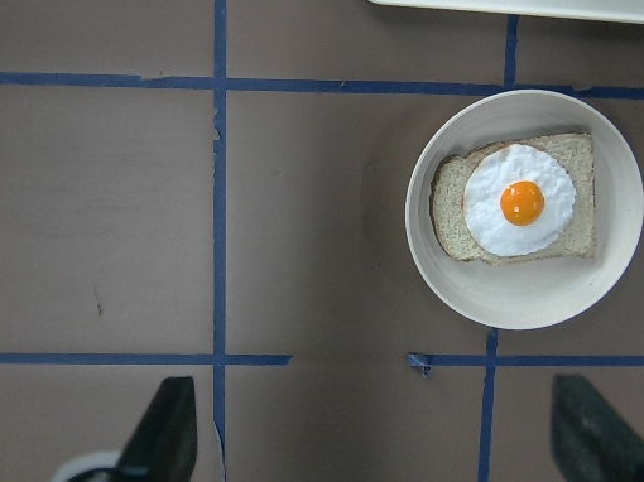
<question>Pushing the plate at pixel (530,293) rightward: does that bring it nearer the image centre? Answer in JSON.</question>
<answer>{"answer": "no"}</answer>
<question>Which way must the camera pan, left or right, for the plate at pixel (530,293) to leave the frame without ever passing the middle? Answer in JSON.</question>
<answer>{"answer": "left"}</answer>
